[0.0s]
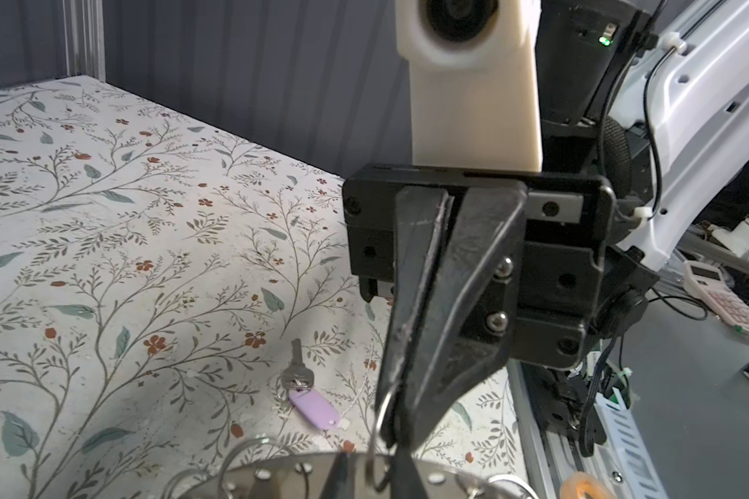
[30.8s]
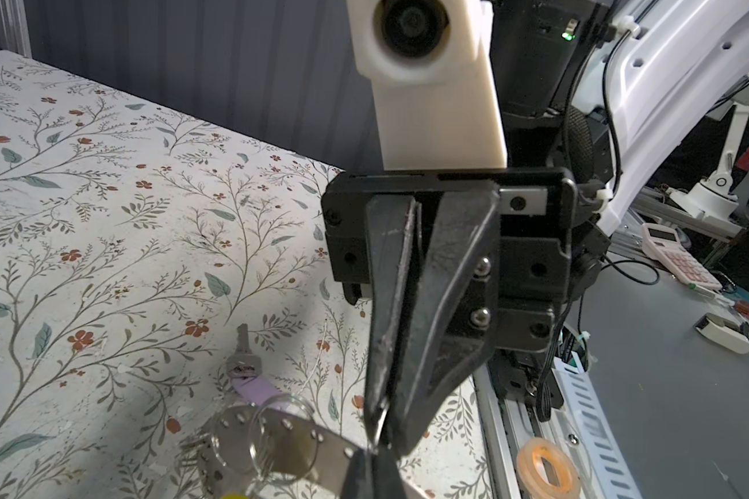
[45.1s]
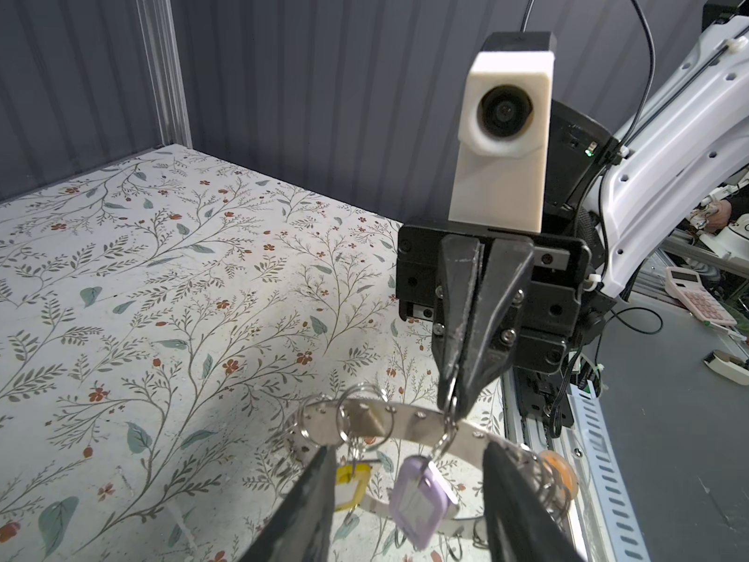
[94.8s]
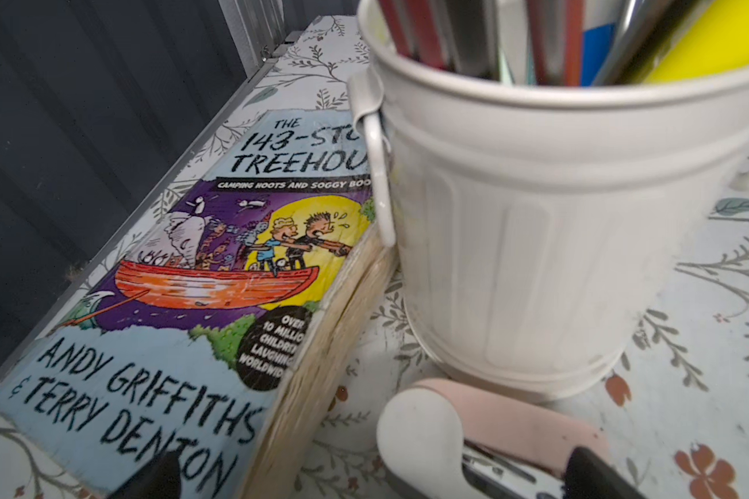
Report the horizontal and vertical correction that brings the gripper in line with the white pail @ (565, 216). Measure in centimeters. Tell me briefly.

4.0 centimetres to the right and 5.9 centimetres up, roughly.

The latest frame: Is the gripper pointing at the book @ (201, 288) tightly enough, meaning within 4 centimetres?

Nope

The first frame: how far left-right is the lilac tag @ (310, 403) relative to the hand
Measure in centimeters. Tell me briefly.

That's 4.3 centimetres to the left.

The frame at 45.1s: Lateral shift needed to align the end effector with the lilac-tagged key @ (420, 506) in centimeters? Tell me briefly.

Approximately 0.5 centimetres to the right.

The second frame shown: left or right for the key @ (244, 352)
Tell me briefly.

Left, no doubt.

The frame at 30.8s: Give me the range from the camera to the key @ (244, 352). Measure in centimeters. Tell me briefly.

Roughly 30.9 centimetres from the viewpoint.

